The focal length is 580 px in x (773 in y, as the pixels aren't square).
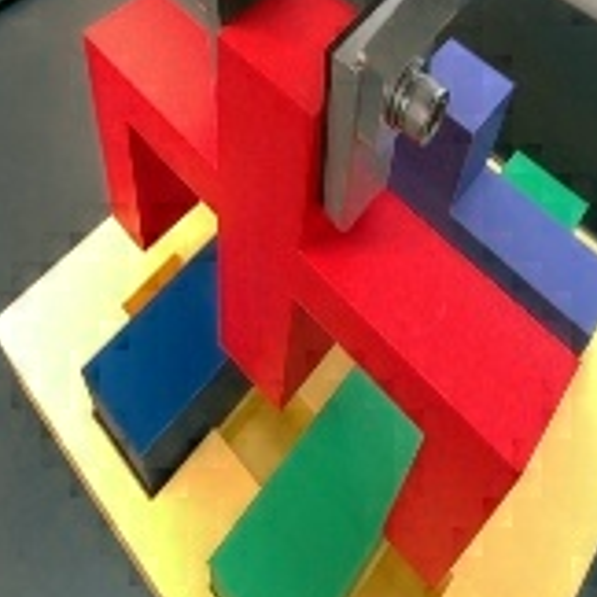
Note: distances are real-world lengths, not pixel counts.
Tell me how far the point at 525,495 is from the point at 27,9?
417 millimetres

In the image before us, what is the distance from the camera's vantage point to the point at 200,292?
232 millimetres

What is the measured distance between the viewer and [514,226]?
235 millimetres

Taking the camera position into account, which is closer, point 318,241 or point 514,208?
point 318,241

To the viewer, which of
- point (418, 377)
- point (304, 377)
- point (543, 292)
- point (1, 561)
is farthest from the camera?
point (1, 561)

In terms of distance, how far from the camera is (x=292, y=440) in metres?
0.263

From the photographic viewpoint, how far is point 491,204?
9.44 inches

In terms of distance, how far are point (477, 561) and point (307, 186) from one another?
14.4cm

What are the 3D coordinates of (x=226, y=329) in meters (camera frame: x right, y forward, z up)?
(-0.025, 0.199, -0.008)

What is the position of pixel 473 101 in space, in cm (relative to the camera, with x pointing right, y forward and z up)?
(6.6, 21.8, 5.6)

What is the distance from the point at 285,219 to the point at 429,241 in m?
0.039

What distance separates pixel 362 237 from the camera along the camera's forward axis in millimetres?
151

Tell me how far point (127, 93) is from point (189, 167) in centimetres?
3.0

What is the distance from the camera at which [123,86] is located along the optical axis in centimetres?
17.4

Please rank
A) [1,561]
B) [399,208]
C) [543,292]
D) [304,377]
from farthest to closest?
[1,561] > [543,292] > [304,377] > [399,208]

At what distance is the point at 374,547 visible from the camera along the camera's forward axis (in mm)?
196

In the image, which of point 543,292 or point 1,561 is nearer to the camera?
point 543,292

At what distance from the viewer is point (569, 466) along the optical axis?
0.790 feet

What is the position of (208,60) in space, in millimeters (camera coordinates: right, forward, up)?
(-28, 176, 56)

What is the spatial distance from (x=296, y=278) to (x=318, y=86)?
4.3cm

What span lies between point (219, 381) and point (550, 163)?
0.257 meters

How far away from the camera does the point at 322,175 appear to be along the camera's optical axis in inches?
5.37
